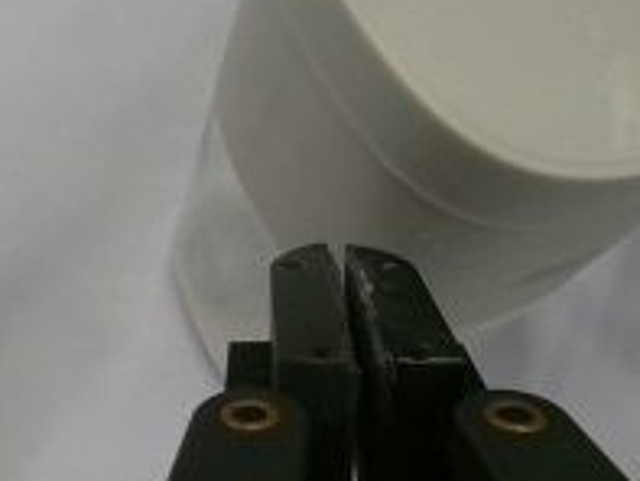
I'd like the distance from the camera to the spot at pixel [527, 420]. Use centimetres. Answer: 7.4 centimetres
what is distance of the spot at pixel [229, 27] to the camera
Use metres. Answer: 0.245 metres
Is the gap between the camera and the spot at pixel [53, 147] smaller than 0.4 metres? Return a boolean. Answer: True
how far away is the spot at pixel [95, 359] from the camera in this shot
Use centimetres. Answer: 17.3 centimetres
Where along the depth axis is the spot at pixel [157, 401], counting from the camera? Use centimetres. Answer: 17.2 centimetres
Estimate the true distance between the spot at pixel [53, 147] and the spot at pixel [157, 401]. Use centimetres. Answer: 8.1 centimetres
